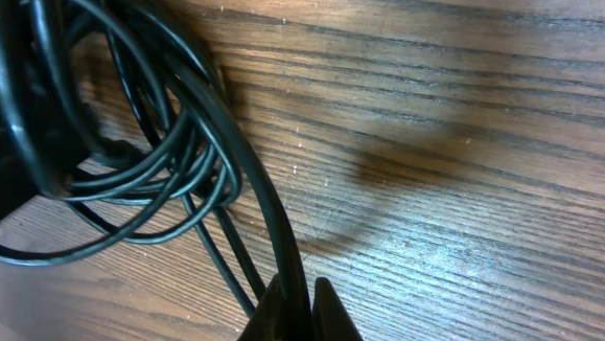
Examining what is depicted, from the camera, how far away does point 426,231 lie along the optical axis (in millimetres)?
113

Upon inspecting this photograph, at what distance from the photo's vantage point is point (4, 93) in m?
0.093

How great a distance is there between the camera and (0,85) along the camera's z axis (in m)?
0.093

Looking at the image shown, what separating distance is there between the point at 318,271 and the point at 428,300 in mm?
44

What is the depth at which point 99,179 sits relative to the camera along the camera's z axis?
0.407ft

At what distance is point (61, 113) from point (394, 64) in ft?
0.335

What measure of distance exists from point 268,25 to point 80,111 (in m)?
0.065

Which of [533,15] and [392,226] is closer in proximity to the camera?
[533,15]

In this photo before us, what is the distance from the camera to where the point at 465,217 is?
106 millimetres

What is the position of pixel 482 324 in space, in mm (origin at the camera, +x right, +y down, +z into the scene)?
(63, 54, 117)

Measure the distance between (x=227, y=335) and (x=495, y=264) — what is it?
0.137 meters

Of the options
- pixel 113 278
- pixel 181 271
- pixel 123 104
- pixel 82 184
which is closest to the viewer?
pixel 82 184

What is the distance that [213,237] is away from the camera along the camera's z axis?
15.7 cm

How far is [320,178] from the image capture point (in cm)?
12.3

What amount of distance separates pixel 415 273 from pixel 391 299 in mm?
16

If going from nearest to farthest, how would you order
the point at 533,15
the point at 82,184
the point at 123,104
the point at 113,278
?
1. the point at 533,15
2. the point at 82,184
3. the point at 123,104
4. the point at 113,278

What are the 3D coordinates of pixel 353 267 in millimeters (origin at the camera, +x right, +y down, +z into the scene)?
(20, 37, 131)

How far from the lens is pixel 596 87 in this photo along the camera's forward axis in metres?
0.082

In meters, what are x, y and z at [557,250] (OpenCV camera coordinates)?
(0.076, 0.024, 0.098)

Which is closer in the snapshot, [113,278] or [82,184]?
[82,184]

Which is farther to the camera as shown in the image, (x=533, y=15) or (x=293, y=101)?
(x=293, y=101)

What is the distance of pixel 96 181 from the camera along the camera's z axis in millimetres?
124

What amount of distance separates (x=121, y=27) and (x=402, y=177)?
105 millimetres
